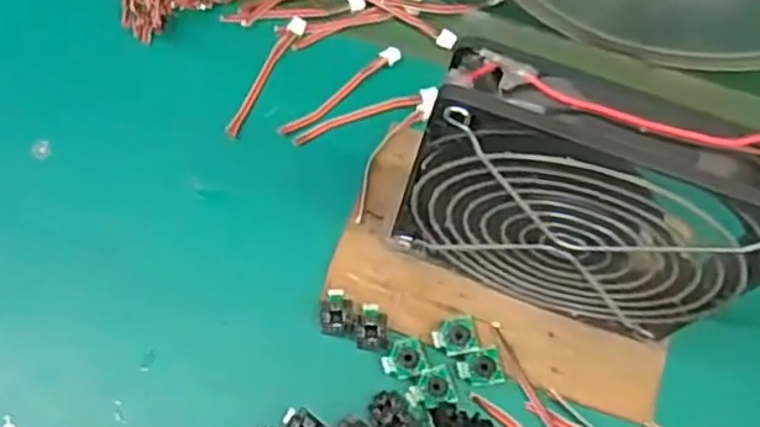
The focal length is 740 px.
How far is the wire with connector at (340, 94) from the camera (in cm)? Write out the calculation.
Edges: (282, 136), (398, 48)
Actual size ~ 7.3 cm
Size in the image = sqrt((398 - 282)**2 + (136 - 48)**2) = 146 px
Depth = focal length * actual size / size in the image = 740 * 7.3 / 146 = 37.0 cm
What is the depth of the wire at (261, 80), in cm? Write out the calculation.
Edges: (301, 17), (226, 132)
Actual size ~ 6.9 cm
Size in the image = sqrt((301 - 226)**2 + (132 - 17)**2) = 137 px
Depth = focal length * actual size / size in the image = 740 * 6.9 / 137 = 37.3 cm
